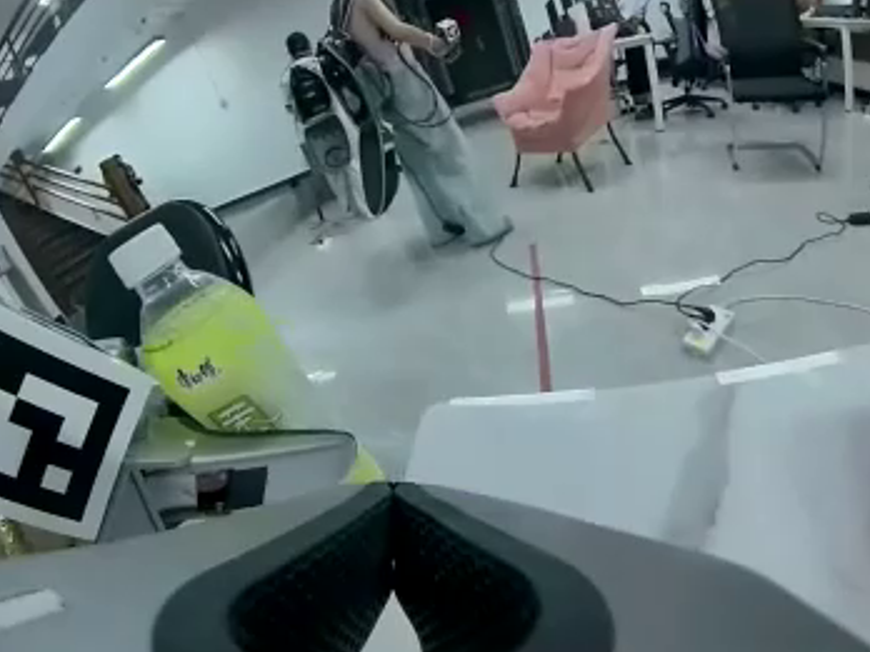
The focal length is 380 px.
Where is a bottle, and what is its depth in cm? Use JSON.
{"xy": [208, 340], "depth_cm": 16.0}
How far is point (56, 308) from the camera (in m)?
2.920
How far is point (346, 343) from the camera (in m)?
1.536
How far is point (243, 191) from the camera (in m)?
4.724
